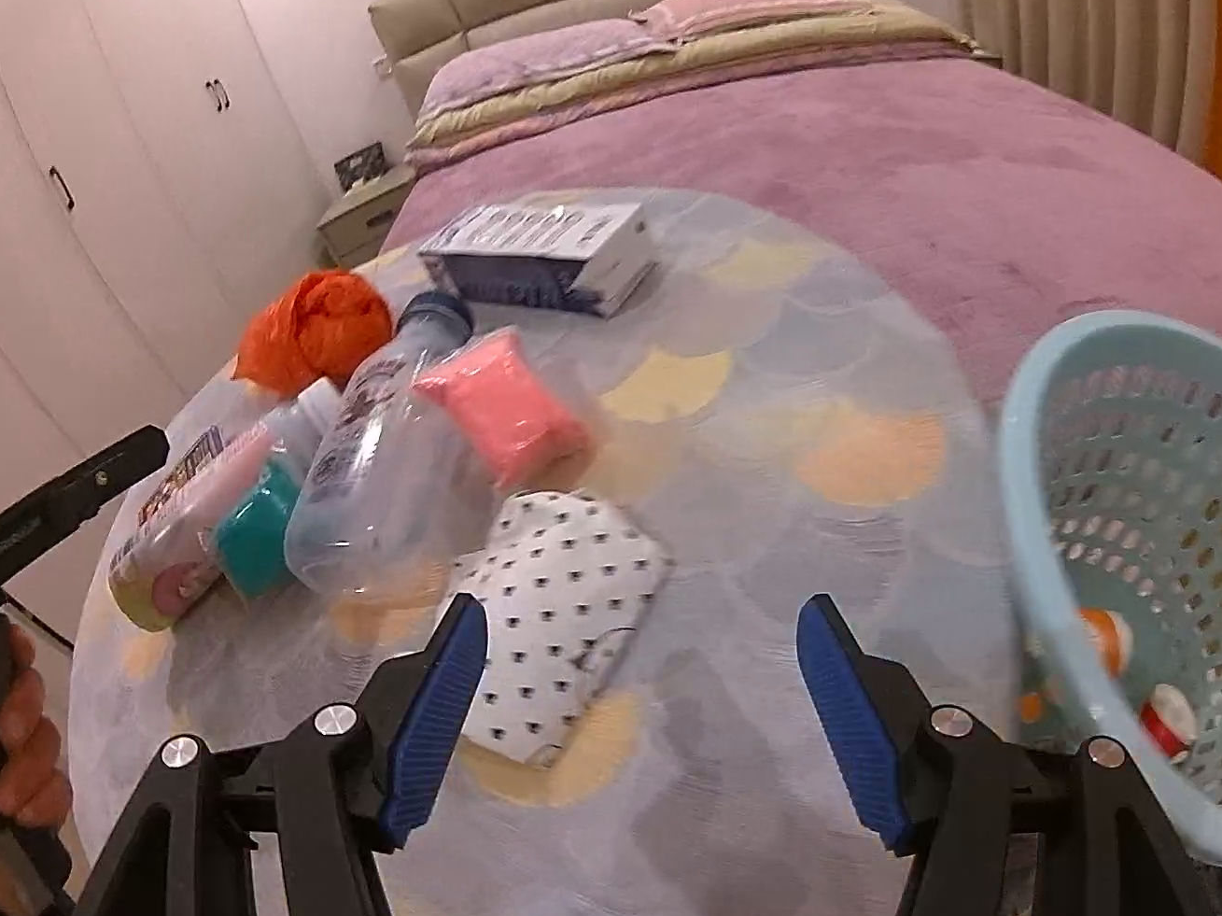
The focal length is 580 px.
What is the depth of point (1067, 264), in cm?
52.3
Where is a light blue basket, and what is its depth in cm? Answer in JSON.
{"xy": [1022, 514], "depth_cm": 16.0}
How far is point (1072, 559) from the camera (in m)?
0.33
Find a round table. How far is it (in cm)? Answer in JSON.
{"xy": [742, 795], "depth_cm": 14.0}
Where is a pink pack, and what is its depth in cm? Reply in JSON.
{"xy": [504, 407], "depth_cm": 21.4}
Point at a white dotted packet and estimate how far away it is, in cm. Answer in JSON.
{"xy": [555, 627], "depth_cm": 17.2}
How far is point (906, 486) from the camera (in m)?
0.19
